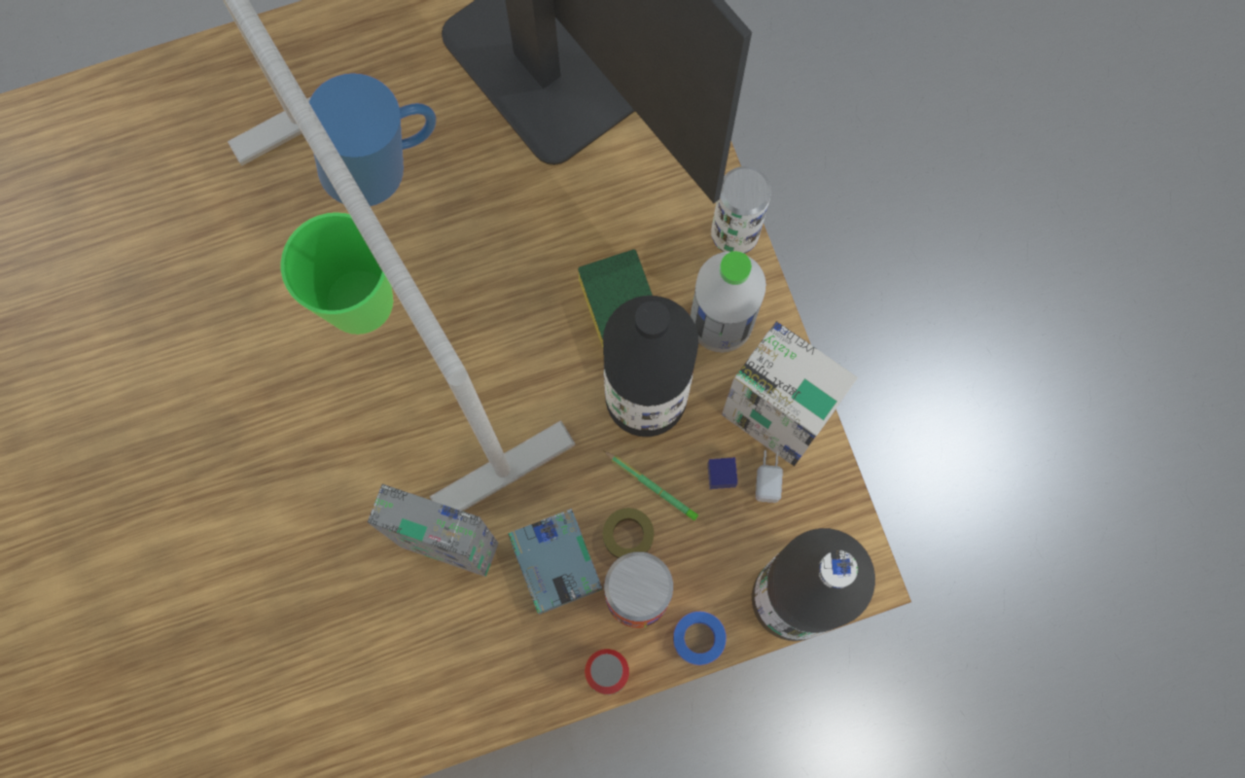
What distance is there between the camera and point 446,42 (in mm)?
1579

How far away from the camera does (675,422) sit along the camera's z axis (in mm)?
1473

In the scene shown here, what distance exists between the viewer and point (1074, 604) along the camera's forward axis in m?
2.22

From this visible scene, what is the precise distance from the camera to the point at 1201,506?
2251mm

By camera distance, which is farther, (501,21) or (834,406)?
(501,21)

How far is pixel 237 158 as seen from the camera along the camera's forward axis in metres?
1.55

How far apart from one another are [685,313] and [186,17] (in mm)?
1553

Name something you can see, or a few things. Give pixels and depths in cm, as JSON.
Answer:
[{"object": "bottle", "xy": [727, 300], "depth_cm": 135.8}, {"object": "box", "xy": [434, 530], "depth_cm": 126.2}]

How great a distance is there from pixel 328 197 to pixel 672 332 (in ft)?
1.71

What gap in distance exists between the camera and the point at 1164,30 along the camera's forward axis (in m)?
2.44

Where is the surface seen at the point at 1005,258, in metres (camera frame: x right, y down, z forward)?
(0.647, -0.221, 2.346)

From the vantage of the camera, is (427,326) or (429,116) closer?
(427,326)

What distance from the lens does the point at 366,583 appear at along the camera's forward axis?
1.45 metres

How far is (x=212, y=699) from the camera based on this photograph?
4.670 ft

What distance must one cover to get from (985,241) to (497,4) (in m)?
1.09

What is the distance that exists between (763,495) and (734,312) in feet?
0.67

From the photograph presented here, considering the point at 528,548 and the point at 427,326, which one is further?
the point at 528,548

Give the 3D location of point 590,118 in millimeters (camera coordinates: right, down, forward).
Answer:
(-35, -304, 1558)
